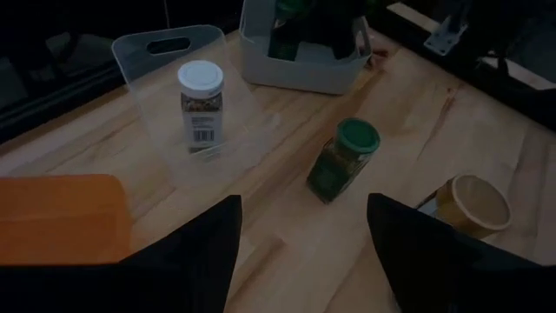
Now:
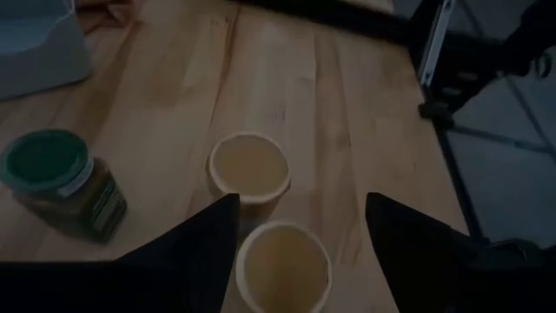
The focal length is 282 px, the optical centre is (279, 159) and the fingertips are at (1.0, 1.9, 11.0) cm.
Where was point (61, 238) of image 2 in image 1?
[302, 185]
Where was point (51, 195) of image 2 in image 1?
[350, 154]
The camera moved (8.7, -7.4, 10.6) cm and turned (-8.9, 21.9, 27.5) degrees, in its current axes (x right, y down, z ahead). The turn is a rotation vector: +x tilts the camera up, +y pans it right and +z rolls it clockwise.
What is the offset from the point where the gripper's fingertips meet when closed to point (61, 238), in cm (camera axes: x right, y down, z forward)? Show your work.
In image 1: (302, 185)
Lens distortion: small
Corrected for the turn = (302, 185) rotated by (8.9, -21.9, -27.5) degrees = (195, 155)
Parallax in x = 195 - 61 = 134 px
Pixels from centre = 195 - 279 = -84 px
Depth = (focal length · move right - pixels from centre · move ahead) / parallax = (282 · 8.7 - (-84) · 10.6) / 134 = (2453.4 - (-890.4)) / 134 = 3343.8 / 134 = 25.0 cm
Right of the camera ≈ -19.7 cm
Down from the camera ≈ 7.1 cm
From the fingertips = (right, down, depth) - fingertips = (-19.7, 7.1, 25.0) - (1.0, 1.9, 11.0) = (-20.7, 5.2, 14.0) cm
Would closing now pinch that exact spot? no
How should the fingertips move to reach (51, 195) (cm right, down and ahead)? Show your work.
In image 1: (350, 154)
Lens distortion: small
Corrected for the turn = (350, 154) rotated by (8.9, -21.9, -27.5) degrees = (224, 105)
Parallax in x = 224 - 51 = 173 px
Pixels from centre = 224 - 279 = -55 px
Depth = (focal length · move right - pixels from centre · move ahead) / parallax = (282 · 8.7 - (-55) · 10.6) / 173 = (2453.4 - (-583)) / 173 = 3036.4 / 173 = 17.6 cm
Right of the camera ≈ -14.5 cm
Down from the camera ≈ 2.3 cm
From the fingertips = (right, down, depth) - fingertips = (-14.5, 2.3, 17.6) - (1.0, 1.9, 11.0) = (-15.5, 0.4, 6.6) cm
Would closing now pinch that exact spot? no
